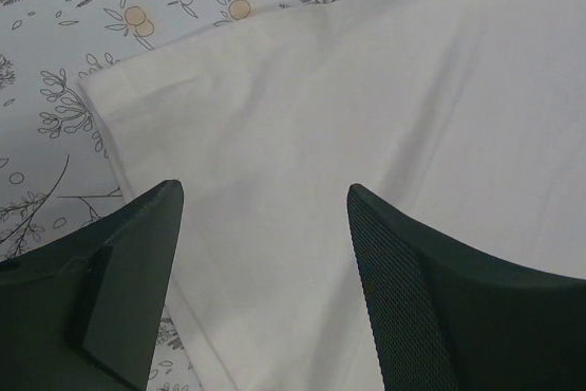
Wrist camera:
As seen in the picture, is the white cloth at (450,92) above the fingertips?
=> Yes
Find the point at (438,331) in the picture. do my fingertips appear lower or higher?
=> Higher
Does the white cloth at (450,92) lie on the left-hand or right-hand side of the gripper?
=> Right
